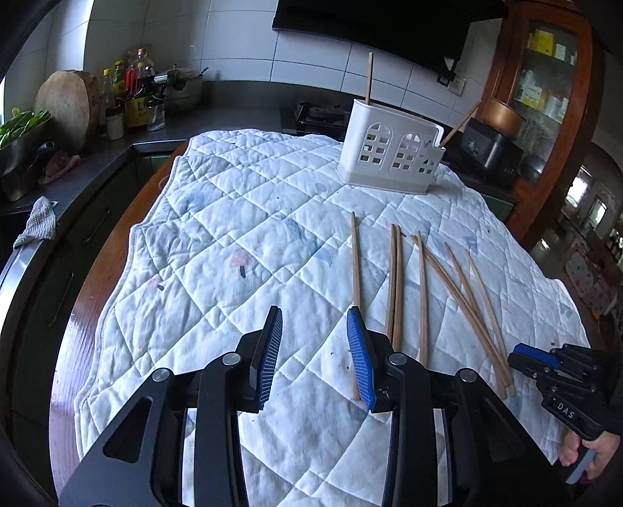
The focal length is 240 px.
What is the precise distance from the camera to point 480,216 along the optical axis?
447 millimetres

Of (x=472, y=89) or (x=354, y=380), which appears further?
(x=472, y=89)

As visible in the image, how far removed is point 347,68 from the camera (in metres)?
0.852

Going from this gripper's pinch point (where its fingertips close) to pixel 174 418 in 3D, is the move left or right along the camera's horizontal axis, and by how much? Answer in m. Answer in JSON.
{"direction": "left", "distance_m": 0.044}

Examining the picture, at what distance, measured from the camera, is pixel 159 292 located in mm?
187

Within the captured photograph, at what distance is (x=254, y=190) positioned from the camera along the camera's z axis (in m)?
0.335

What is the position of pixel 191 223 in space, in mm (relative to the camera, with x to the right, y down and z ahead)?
(-148, -35, 261)

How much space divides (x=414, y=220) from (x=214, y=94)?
0.989 metres

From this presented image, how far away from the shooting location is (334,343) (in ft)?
0.617

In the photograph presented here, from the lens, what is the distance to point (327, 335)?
192mm

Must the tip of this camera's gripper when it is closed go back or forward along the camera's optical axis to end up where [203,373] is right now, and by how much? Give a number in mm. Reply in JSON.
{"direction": "back", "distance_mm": 64}

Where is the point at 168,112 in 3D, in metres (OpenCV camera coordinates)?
(-0.557, -0.533, 0.679)

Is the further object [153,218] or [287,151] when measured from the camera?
[287,151]

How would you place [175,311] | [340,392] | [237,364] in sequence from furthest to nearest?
[175,311] > [340,392] > [237,364]

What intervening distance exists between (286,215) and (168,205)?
0.164 m

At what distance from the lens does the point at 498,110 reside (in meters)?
0.689

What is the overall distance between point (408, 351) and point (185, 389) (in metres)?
0.185

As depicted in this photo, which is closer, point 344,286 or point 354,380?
point 354,380

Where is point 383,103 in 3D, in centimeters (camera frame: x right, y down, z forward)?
(33.7, -72.5, 98.0)

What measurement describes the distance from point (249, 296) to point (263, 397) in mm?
143

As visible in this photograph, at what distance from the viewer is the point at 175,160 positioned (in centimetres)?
33.6

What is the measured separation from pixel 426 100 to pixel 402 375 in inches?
53.65

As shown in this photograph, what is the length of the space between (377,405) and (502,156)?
45.41 inches

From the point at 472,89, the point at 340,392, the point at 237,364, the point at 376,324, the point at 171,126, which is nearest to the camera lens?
the point at 237,364

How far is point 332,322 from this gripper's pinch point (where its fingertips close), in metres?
0.078

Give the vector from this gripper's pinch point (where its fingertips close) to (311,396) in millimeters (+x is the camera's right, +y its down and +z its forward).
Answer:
(-2, 69, 21)

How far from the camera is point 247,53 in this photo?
741 mm
